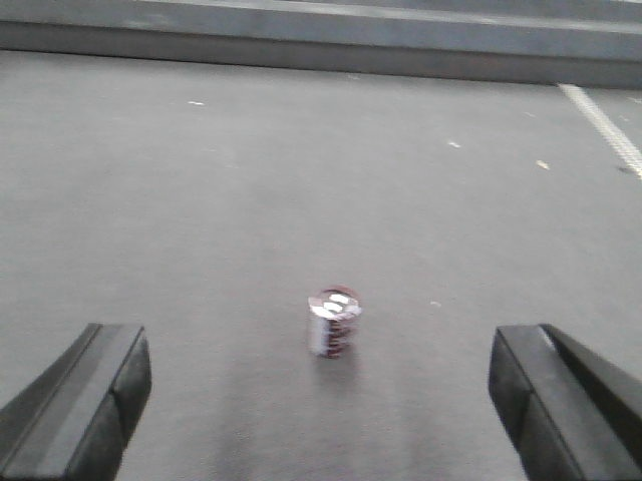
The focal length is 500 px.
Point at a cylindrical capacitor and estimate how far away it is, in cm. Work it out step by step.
Position in the image: (335, 310)
Edge pixels: (334, 286), (336, 357)
Apparent size = sqrt((336 - 334)^2 + (357 - 286)^2) = 71 px
Real size: about 4.9 cm
Depth = focal length * real size / apparent size = 500 * 4.9 / 71 = 34.5 cm
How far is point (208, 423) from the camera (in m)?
0.304
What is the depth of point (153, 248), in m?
0.423
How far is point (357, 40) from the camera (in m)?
0.695
